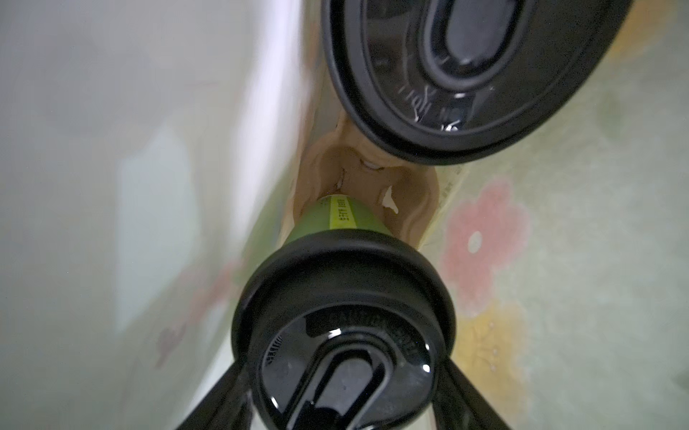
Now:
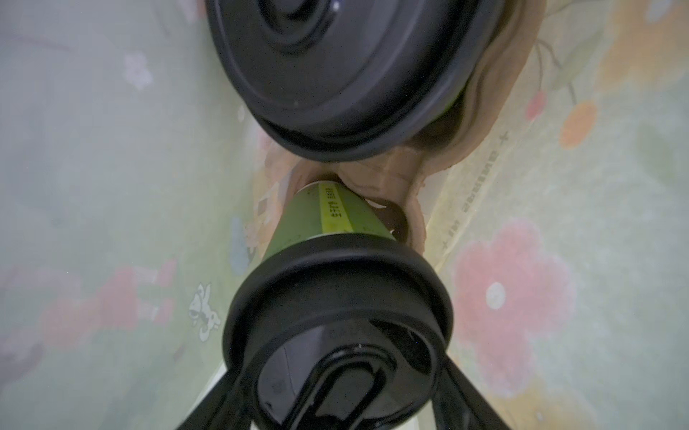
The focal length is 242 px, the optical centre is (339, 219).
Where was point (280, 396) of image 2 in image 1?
moved
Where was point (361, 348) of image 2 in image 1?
moved
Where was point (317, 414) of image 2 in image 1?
on the gripper
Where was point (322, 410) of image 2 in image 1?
on the gripper
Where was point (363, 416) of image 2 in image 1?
on the gripper
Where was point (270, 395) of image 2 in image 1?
moved
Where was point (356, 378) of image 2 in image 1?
on the gripper
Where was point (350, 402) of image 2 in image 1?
on the gripper
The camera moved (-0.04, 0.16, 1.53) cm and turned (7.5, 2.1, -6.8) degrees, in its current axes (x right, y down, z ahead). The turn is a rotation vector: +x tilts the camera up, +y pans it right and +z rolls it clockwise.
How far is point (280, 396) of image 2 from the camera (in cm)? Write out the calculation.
In image 1: it moved, so can't triangulate
Depth ≈ 7.4 cm
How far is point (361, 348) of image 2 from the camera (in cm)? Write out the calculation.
In image 1: it moved, so can't triangulate
Depth ≈ 6.9 cm
